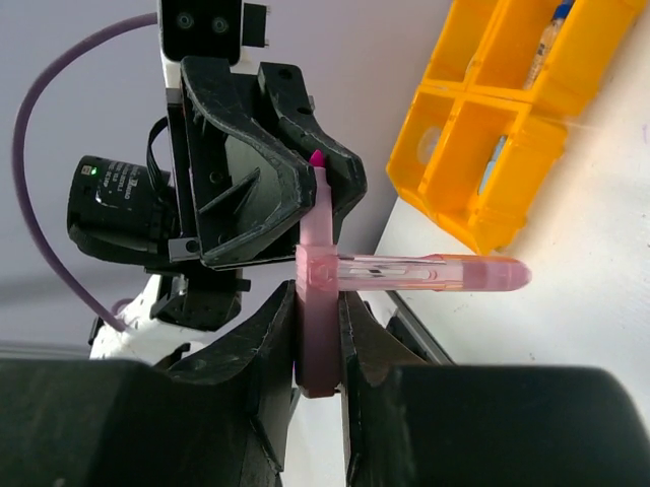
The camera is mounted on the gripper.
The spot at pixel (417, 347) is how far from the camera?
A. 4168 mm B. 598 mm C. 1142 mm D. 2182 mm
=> B
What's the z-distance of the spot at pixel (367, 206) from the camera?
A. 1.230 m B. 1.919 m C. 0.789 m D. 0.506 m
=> C
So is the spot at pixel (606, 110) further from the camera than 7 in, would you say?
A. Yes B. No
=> A
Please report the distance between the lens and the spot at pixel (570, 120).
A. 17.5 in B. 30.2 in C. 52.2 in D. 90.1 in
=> A
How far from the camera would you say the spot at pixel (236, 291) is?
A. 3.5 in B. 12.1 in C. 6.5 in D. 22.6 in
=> B
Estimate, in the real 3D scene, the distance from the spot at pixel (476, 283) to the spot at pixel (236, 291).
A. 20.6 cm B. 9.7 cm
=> A
